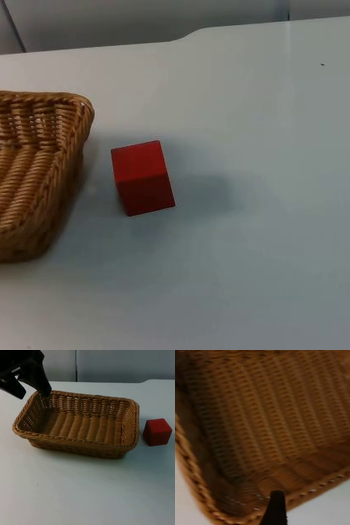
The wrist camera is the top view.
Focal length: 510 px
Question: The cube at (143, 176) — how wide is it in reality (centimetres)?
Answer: About 4.9 cm, judging by the image.

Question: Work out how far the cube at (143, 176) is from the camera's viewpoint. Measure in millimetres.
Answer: The cube at (143, 176) sits about 479 mm away.

